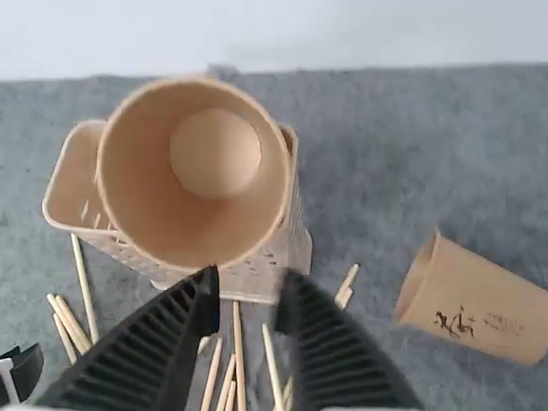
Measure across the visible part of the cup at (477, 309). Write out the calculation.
Physical size ≈ 5.9 cm
Edge pixels: (465, 345), (493, 263)
Size in pixels = √((493 - 465)² + (345 - 263)²) = 87 px
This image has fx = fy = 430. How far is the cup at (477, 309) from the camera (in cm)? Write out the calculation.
Distance from the camera = focal length · physical size / size in pixels = 430 · 5.9 / 87 = 29.2 cm
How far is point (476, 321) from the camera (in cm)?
28.0
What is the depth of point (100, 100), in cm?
50.8
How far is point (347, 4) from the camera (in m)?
0.380
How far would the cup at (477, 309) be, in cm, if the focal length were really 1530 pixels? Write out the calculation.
Distance from the camera = focal length · physical size / size in pixels = 1530 · 5.9 / 87 = 103.8 cm
